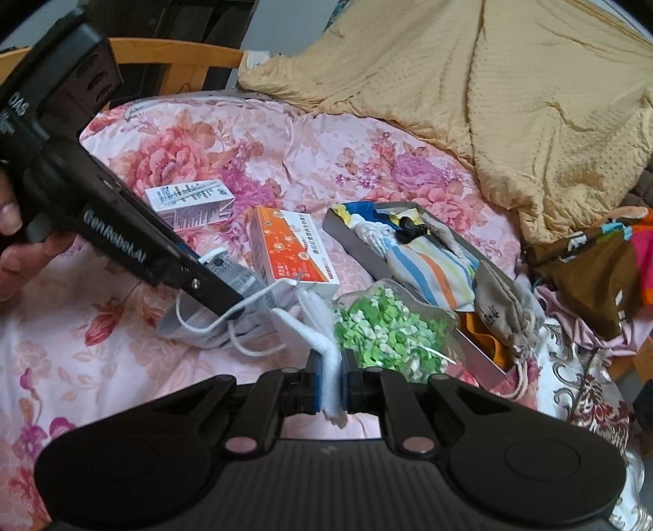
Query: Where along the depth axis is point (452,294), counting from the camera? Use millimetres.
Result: The camera is 367 mm from point (452,294).
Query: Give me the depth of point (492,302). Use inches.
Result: It's 14.1 in away.
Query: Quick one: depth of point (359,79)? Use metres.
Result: Roughly 0.772 m.
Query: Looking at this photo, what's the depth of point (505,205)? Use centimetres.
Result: Close to 61.1 cm.
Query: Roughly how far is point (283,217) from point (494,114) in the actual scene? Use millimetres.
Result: I get 766 mm.
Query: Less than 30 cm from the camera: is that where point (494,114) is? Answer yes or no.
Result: No.
